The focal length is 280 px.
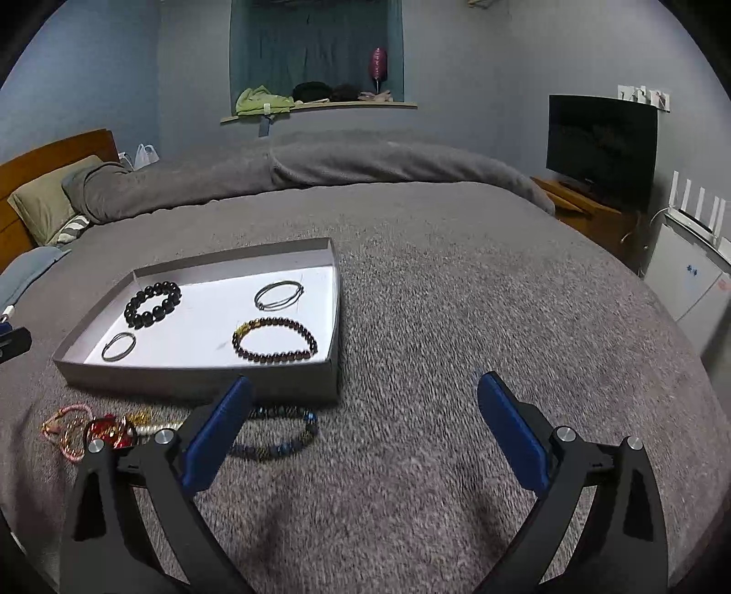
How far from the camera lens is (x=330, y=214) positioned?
0.50 meters

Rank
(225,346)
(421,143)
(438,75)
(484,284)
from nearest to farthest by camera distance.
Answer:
(225,346)
(484,284)
(421,143)
(438,75)

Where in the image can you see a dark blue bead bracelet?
(279, 434)

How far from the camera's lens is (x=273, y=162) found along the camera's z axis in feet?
2.33

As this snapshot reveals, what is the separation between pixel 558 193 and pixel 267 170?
46.65 inches

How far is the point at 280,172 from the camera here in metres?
0.70

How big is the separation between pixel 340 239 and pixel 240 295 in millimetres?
169

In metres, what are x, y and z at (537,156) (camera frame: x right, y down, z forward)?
(1.223, -0.996, 1.496)

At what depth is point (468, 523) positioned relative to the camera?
0.11 m

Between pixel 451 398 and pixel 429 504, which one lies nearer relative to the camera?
pixel 429 504

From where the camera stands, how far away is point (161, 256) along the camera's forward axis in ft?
1.37

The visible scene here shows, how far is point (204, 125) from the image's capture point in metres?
1.79

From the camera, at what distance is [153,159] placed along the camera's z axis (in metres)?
1.56

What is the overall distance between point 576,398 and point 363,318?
18.8 cm

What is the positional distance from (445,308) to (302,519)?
199 millimetres

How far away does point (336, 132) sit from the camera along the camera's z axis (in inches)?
46.68

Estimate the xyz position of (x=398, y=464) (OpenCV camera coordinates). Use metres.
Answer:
(0.020, 0.093, 0.138)

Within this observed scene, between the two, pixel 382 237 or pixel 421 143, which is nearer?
pixel 382 237
